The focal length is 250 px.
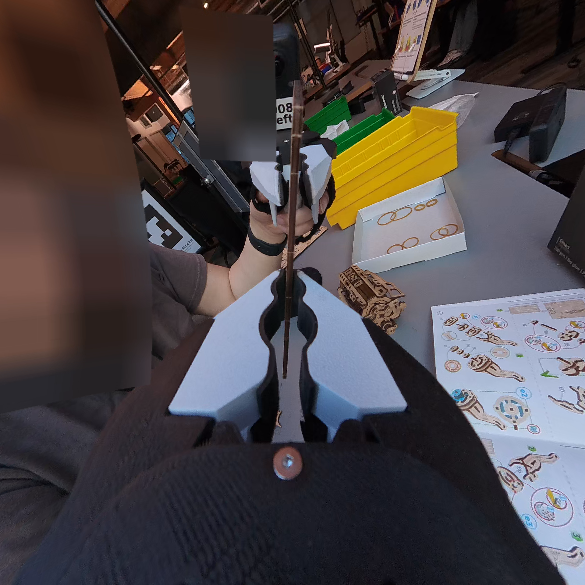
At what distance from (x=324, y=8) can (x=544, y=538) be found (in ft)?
23.20

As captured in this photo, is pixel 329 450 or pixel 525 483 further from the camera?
pixel 525 483

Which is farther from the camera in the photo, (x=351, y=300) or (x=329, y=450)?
(x=351, y=300)

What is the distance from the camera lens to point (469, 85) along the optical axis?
80.8 cm

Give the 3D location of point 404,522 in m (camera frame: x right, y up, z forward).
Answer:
(0.019, -0.040, 0.042)

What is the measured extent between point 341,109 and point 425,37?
0.58 m

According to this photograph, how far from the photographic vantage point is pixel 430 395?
67 millimetres

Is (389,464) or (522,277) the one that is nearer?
(389,464)

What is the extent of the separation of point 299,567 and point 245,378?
41 millimetres

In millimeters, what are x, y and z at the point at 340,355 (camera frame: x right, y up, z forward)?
(16, -20, 80)

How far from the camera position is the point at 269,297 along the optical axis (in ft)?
0.35

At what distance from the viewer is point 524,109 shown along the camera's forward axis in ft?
1.56

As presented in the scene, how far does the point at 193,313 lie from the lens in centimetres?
48.5

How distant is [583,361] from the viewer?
20.6 cm

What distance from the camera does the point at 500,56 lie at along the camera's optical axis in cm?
263.9

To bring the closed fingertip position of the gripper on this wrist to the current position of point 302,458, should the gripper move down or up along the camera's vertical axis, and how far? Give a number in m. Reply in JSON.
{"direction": "down", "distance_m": 0.048}

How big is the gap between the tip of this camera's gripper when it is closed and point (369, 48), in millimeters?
6730

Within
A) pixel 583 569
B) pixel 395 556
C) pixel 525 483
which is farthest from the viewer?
pixel 525 483

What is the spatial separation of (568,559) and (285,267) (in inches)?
21.92

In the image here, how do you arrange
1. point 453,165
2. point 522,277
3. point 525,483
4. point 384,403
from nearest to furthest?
point 384,403, point 525,483, point 522,277, point 453,165

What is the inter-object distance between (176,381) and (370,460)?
55mm

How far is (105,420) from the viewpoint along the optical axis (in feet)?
0.99

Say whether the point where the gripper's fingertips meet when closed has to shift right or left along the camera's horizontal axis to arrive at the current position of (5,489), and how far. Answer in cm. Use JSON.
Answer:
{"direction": "left", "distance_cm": 26.1}

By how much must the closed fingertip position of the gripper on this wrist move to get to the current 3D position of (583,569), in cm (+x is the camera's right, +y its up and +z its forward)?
(18.5, -18.7, 0.1)

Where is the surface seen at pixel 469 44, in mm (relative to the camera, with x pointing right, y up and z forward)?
(2200, 3090, 3053)

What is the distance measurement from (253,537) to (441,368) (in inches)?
10.98

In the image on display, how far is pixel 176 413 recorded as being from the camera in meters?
0.06
